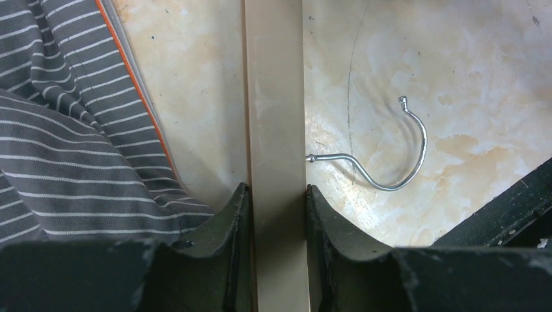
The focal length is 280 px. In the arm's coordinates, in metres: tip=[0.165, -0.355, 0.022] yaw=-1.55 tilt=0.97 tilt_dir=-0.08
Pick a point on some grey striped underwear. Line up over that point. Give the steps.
Grey striped underwear: at (90, 186)
Going straight down, the gripper lands at: (280, 192)
Gap right in the image: about -0.092 m
Gap up in the image: about 0.003 m
Image right, in the arm's axes = (cos(yaw), sin(yaw)) = (cos(-1.55), sin(-1.55)) = (0.021, -1.000)
Image up, in the arm's axes = (-sin(yaw), cos(yaw)) = (1.000, 0.021)
Move = gap right * image right + gap up * image up = -0.092 * (0.021, -1.000) + 0.003 * (1.000, 0.021) = (0.001, 0.092) m
Target = tip + move = (0.165, -0.355) + (0.001, 0.092) = (0.166, -0.263) m
Distance to move = sqrt(0.001^2 + 0.092^2) = 0.092 m
Lined up before the move (within 0.02 m)? 0.092 >= 0.02, so no
